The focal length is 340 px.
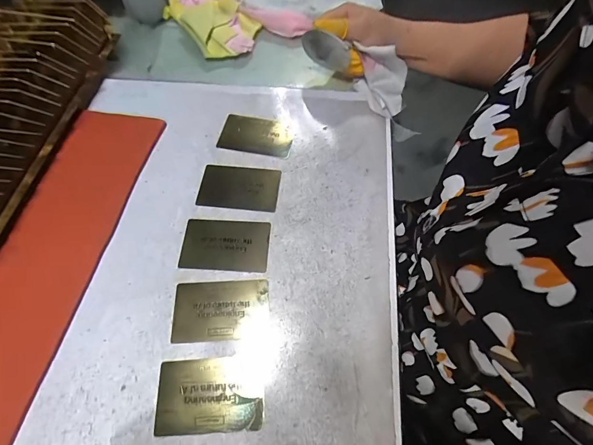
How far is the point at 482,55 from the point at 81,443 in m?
0.555

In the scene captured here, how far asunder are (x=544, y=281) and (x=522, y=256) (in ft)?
0.043

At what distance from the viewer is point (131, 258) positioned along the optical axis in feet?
1.044

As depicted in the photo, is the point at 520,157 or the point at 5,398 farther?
the point at 5,398

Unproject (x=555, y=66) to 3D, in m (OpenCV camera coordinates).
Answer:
(0.134, -0.081, 0.180)

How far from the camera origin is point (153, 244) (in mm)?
327

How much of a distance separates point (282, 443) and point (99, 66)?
1.534ft

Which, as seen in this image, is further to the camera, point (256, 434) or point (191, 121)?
point (191, 121)

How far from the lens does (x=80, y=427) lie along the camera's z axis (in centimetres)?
25.5

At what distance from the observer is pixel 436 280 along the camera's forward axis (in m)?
0.233

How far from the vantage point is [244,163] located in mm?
373

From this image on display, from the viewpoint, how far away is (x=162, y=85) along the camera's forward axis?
17.20 inches

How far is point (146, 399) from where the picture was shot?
264mm

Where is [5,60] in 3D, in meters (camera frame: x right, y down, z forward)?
(-0.281, -0.157, 0.313)

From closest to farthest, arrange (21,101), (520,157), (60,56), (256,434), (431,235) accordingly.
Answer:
1. (520,157)
2. (431,235)
3. (256,434)
4. (21,101)
5. (60,56)

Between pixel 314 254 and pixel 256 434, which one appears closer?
pixel 256 434

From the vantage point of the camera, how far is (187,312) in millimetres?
295

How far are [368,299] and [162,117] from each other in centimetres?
32.2

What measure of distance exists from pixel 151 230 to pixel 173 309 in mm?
86

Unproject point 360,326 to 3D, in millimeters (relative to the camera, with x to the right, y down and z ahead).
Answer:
(54, 89, 289)

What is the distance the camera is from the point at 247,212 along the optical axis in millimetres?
342

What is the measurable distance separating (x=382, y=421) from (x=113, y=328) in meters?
0.236

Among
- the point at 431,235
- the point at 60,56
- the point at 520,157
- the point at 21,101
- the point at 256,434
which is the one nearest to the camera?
the point at 520,157
